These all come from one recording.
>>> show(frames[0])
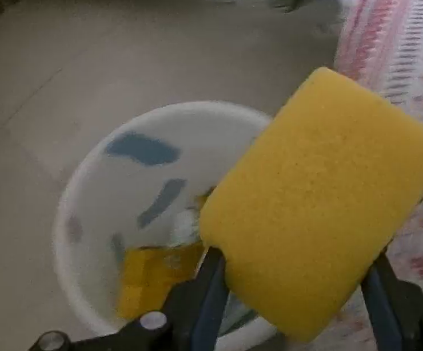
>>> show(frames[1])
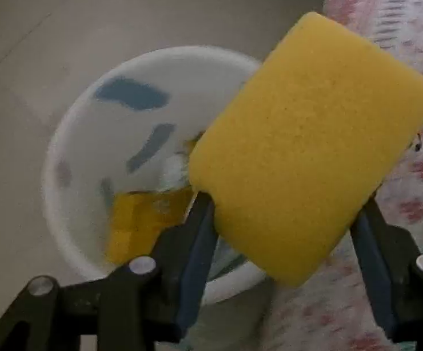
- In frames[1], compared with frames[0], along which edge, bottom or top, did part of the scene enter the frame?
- bottom
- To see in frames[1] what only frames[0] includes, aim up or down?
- up
